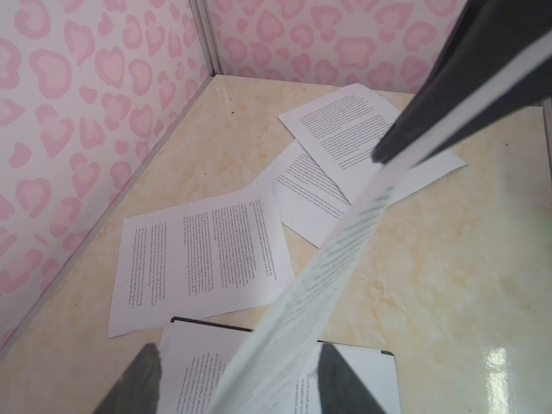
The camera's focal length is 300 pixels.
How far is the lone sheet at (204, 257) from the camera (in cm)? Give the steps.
Real size ≈ 29.4 cm
Edges: (115, 278), (284, 239)
Apparent size = √((284 - 115)² + (278 - 239)²) = 173 px
Distance = focal length × real size / apparent size = 300 × 29.4 / 173 = 51.0 cm
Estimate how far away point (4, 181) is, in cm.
46.5
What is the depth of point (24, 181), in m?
0.490
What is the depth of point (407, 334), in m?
0.383
